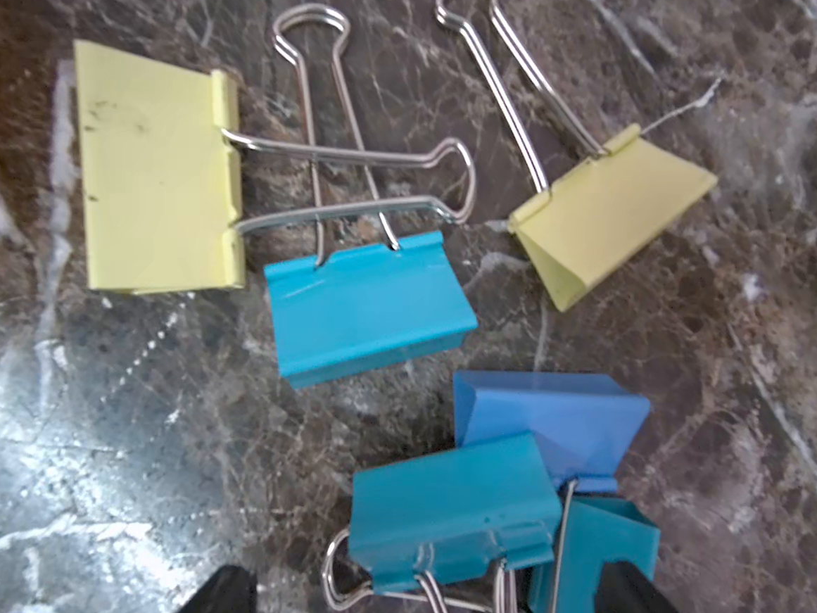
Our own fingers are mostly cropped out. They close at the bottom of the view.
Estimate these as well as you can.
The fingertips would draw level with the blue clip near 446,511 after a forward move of 0.021 m.
